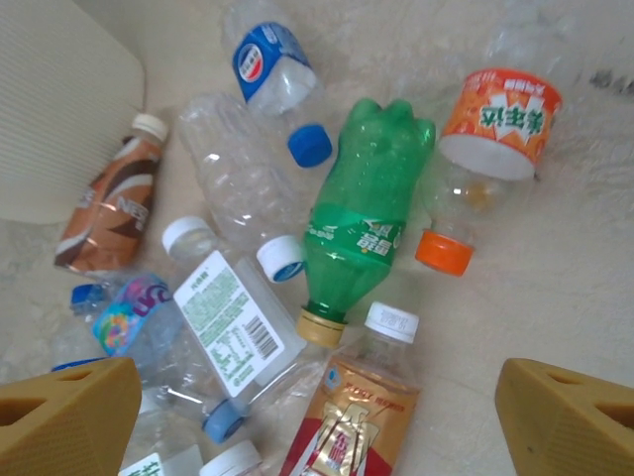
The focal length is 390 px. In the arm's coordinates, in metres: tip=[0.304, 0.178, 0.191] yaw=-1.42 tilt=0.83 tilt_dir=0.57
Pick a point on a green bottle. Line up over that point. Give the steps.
Green bottle: at (386, 144)
Spot straight below the gripper: (432, 358)
Offset right in the image ≈ -0.010 m
Offset up in the image ≈ 0.128 m
Image right, in the arm's axes = (cos(yaw), sin(yaw)) = (cos(-1.42), sin(-1.42)) = (0.150, -0.989)
Image up, in the arm's axes = (-sin(yaw), cos(yaw)) = (0.989, 0.150)
Move = offset right × image right + offset up × image up = -0.010 × (0.150, -0.989) + 0.128 × (0.989, 0.150) = (0.125, 0.029) m
Target = tip + move = (0.304, 0.178) + (0.125, 0.029) = (0.429, 0.207) m
Length of the move = √(0.125² + 0.029²) = 0.128 m
Lined up to begin with (within 0.02 m)? 0.128 ≥ 0.02, so no
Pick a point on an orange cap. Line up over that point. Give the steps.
Orange cap: at (439, 252)
Spot straight below the gripper: (432, 358)
Offset right in the image ≈ 0.015 m
Offset up in the image ≈ 0.058 m
Image right, in the arm's axes = (cos(yaw), sin(yaw)) = (cos(-1.42), sin(-1.42)) = (0.150, -0.989)
Image up, in the arm's axes = (-sin(yaw), cos(yaw)) = (0.989, 0.150)
Move = offset right × image right + offset up × image up = 0.015 × (0.150, -0.989) + 0.058 × (0.989, 0.150) = (0.060, -0.006) m
Target = tip + move = (0.304, 0.178) + (0.060, -0.006) = (0.364, 0.172) m
Length of the move = √(0.060² + (-0.006)²) = 0.060 m
Lined up to begin with (within 0.02 m)? 0.060 ≥ 0.02, so no
